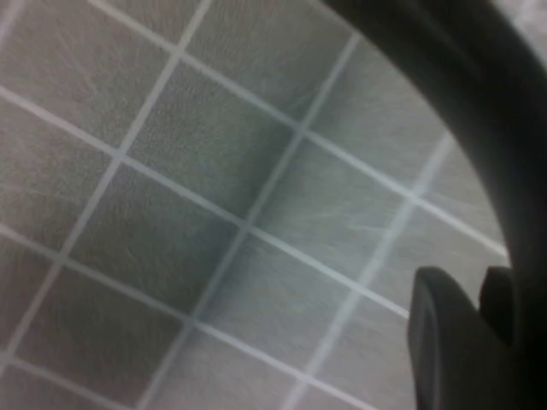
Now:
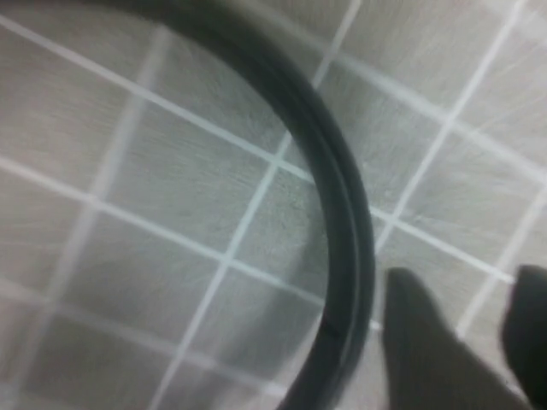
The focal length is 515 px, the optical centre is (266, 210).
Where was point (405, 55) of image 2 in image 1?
out of view
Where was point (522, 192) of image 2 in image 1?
out of view
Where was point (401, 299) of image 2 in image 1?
on the gripper
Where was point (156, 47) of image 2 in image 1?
out of view
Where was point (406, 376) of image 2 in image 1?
on the gripper
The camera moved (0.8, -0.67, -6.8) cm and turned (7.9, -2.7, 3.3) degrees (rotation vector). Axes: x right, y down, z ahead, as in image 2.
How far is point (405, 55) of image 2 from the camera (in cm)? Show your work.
Same point in image 1: out of view, so can't triangulate
Depth by eye: about 21.8 cm
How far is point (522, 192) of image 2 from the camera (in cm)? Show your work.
Same point in image 1: out of view, so can't triangulate
Depth by eye: about 23.0 cm
